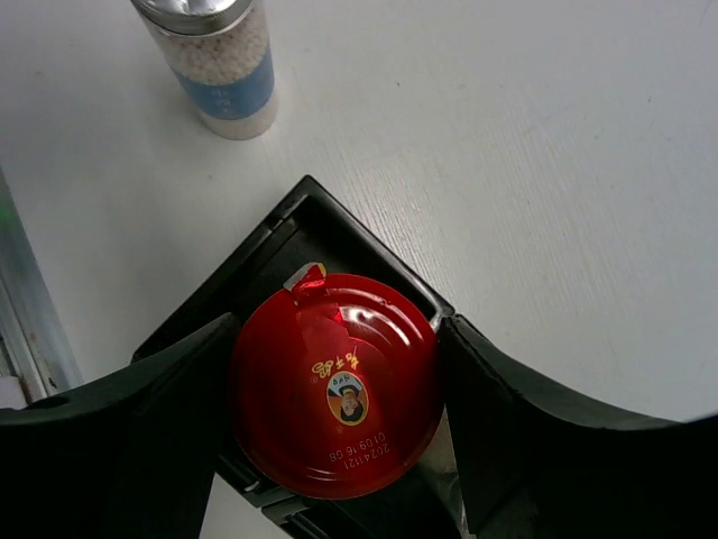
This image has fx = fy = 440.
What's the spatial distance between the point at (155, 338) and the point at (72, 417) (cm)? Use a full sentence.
distance from the point at (155, 338) to the point at (72, 417) is roughly 19.3 centimeters
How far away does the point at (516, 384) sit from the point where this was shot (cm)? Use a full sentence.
From the lens, the point at (516, 384) is about 8.7 centimeters away.
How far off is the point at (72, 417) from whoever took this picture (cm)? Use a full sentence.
The distance from the camera to the point at (72, 417) comes out to 6.2 centimeters.
